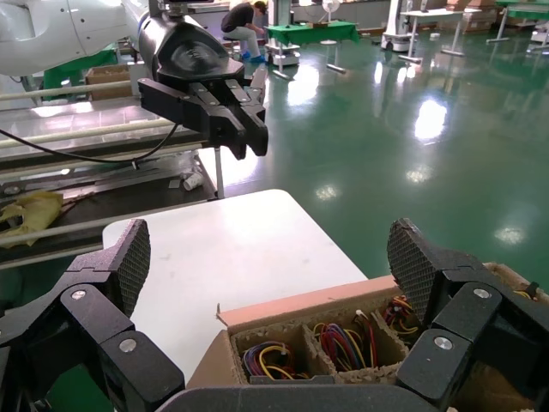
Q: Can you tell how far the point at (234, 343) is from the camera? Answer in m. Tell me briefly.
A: Around 0.42 m.
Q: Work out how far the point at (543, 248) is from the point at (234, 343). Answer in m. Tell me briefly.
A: Roughly 2.17 m.
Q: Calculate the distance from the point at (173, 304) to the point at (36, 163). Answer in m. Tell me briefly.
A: I get 0.85 m.
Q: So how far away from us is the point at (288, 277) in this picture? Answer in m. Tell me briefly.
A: Approximately 0.87 m.
